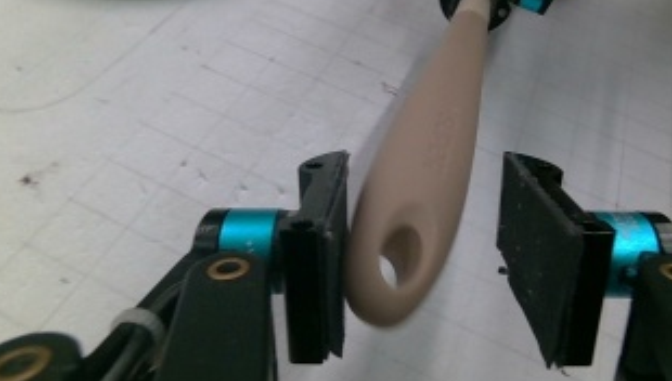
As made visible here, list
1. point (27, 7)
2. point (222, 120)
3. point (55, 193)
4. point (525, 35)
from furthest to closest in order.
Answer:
point (525, 35), point (27, 7), point (222, 120), point (55, 193)

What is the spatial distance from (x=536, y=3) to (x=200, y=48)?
151mm

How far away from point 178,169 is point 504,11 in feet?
0.49

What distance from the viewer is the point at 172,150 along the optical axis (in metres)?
0.19

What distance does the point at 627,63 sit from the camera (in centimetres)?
24.4

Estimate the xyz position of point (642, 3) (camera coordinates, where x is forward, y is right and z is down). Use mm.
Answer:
(279, 197, -121)

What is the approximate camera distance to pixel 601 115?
0.22 meters

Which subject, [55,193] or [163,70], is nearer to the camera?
[55,193]

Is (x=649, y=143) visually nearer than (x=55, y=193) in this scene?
No

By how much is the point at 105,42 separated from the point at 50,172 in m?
0.07

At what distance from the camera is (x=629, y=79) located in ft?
0.78

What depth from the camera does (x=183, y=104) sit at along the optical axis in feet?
0.66

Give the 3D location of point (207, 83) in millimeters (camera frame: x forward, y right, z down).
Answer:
(209, -56, -47)

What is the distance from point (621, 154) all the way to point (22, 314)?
0.787 ft

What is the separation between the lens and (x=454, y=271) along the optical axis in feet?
0.56

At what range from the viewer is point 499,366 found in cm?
15.3

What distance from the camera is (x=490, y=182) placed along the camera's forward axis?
192mm

